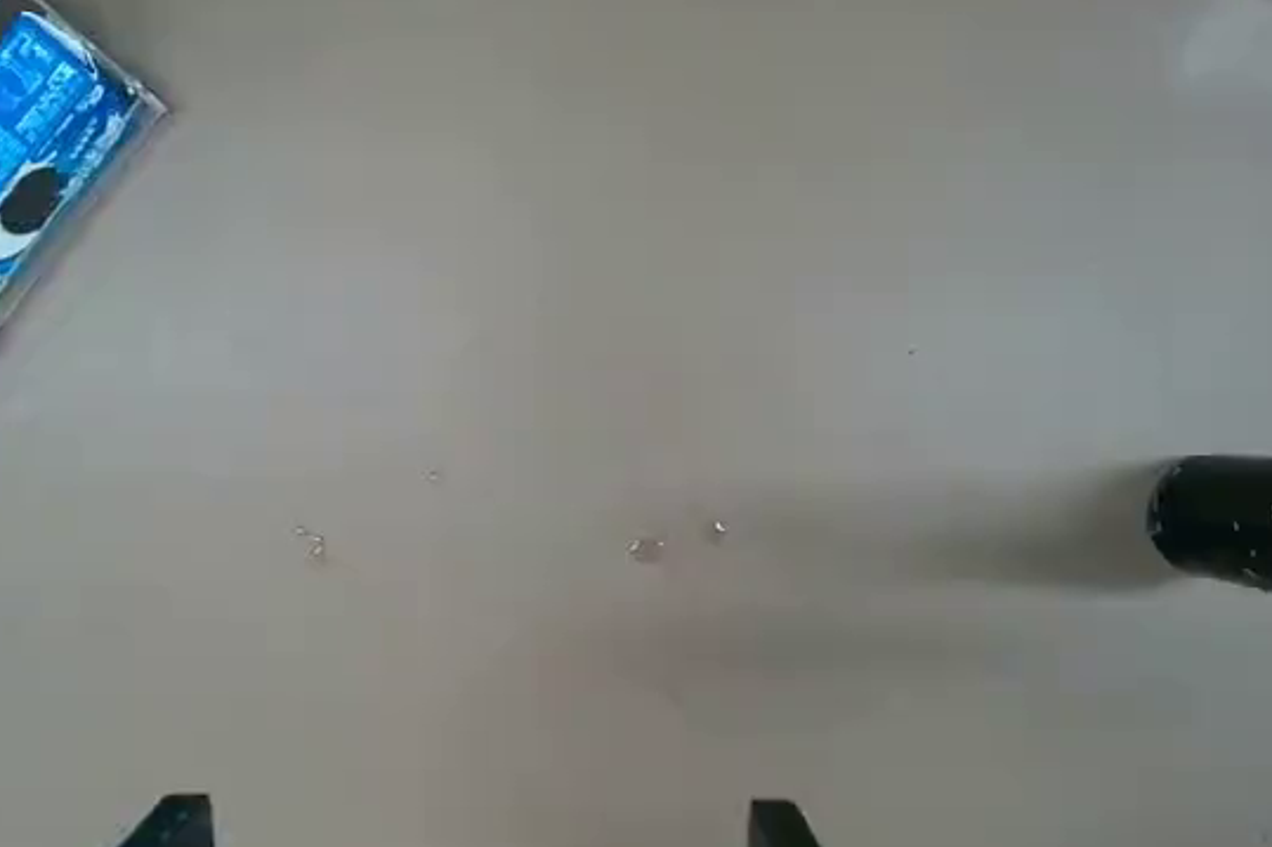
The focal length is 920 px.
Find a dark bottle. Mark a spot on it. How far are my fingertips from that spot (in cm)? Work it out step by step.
Where the fingertips would meet: at (486, 812), depth ≈ 15.6 cm
Dark bottle: at (1216, 503), depth ≈ 58.7 cm
Ahead = object depth − fingertip depth = 58.7 − 15.6 = 43.1 cm
Right of the fingertips ≈ 44.9 cm
Down from the fingertips ≈ -5.8 cm
Total distance = √(ahead² + right² + down²) = √(43.1² + 44.9² + (-5.8)²) = 62.5 cm
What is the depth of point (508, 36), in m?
0.602
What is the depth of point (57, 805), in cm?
64.8
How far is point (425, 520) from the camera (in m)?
0.633
